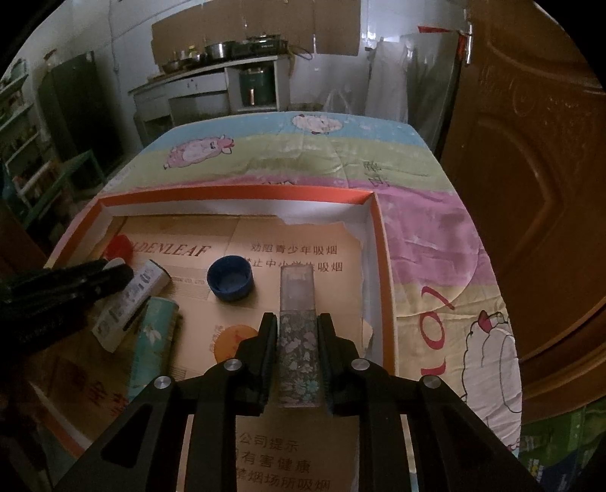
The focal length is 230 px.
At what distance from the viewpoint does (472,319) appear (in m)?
0.13

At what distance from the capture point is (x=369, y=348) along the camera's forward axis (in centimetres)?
12.2

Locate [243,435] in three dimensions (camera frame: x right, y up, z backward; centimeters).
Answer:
(-3.0, -9.5, -9.7)

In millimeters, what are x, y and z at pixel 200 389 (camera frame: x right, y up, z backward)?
(-31, -41, -60)

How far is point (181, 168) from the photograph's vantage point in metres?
0.28

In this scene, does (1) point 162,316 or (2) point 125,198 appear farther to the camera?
(2) point 125,198

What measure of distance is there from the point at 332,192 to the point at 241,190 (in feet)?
0.24

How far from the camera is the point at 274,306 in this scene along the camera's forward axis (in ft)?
0.47

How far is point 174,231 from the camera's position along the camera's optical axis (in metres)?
0.19

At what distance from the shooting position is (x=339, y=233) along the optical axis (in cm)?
17.7

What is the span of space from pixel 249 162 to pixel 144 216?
5.50 inches

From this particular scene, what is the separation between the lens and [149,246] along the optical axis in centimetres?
18.2

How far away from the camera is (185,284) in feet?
0.51

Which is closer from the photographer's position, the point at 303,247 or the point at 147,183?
the point at 303,247

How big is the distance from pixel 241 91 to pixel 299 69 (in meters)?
0.50

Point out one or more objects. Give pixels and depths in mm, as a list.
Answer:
- upright floral bottle (298,341): 109 mm

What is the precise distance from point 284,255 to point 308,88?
1.85m

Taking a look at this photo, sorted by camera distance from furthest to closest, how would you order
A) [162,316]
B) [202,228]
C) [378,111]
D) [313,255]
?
[378,111] → [202,228] → [313,255] → [162,316]
